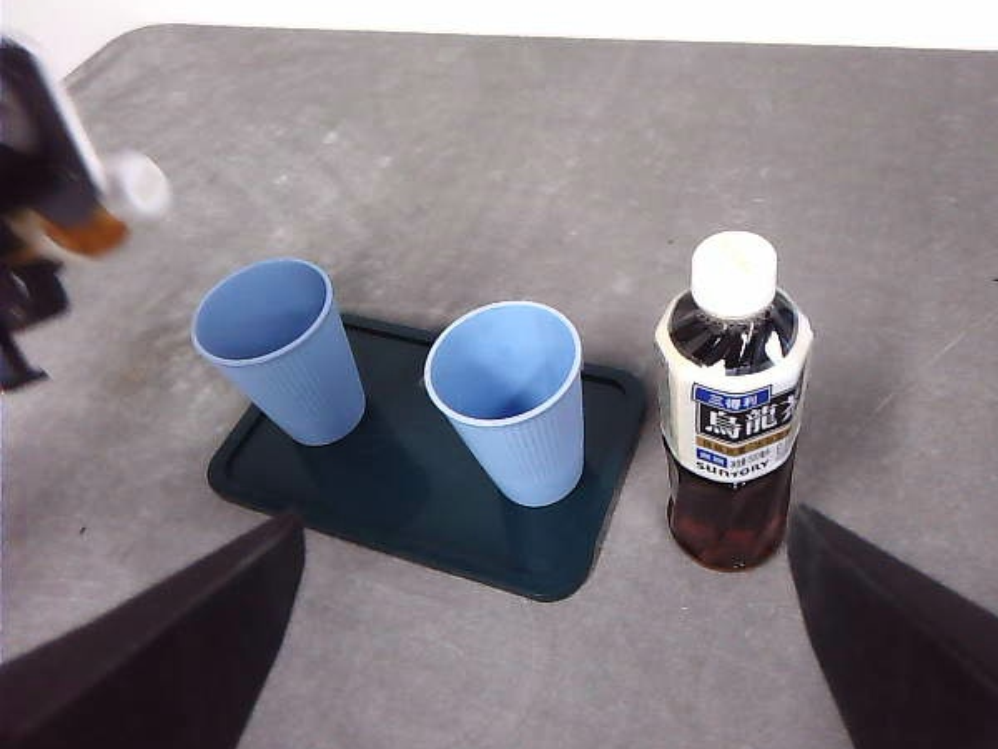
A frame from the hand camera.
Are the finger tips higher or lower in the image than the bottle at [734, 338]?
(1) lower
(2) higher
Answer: 1
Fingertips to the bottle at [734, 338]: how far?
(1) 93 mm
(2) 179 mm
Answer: 2
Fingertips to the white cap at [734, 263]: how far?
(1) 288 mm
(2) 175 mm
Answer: 2
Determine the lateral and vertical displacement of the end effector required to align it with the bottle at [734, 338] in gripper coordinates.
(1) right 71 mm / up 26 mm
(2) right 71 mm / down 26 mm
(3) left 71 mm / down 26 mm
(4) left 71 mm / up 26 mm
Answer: 2
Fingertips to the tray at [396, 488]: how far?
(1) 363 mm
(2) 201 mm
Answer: 1
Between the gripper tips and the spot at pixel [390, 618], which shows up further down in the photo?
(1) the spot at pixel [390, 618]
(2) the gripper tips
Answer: 1
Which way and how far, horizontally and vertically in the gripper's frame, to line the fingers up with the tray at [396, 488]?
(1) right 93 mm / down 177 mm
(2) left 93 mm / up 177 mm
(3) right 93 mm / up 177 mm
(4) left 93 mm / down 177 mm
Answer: 4
